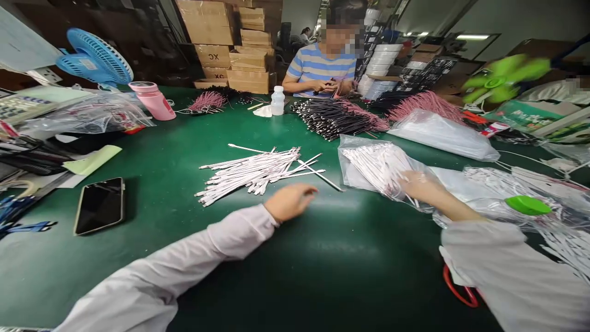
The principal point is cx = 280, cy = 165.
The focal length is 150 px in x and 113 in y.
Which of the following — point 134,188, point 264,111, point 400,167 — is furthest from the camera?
point 264,111

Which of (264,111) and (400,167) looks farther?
(264,111)

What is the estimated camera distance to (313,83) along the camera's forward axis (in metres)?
1.149

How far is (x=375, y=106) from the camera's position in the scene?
100.8cm

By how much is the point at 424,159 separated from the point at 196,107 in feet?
3.888

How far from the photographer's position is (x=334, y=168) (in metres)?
0.516

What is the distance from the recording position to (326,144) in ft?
2.100

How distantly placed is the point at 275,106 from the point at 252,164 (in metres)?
0.503

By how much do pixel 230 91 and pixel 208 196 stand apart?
0.969m

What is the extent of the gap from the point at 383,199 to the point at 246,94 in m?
1.138

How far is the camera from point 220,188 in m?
0.413

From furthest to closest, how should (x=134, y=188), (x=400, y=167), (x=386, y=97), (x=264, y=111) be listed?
(x=386, y=97), (x=264, y=111), (x=400, y=167), (x=134, y=188)

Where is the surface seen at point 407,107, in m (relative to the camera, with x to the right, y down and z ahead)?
(0.852, -0.517, 0.980)

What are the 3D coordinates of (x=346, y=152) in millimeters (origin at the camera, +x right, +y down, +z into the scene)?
(264, -71, 582)

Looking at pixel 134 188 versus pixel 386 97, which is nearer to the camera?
pixel 134 188

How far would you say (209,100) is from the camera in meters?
0.838

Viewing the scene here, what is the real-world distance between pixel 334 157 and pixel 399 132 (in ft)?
1.574

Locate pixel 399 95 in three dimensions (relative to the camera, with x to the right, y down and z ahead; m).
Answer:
(0.835, -0.659, 1.025)

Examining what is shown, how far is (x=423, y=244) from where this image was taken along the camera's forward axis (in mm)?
335

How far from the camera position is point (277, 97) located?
73.5 cm

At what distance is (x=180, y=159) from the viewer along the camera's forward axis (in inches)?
20.59

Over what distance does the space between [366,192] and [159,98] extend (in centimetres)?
94.3
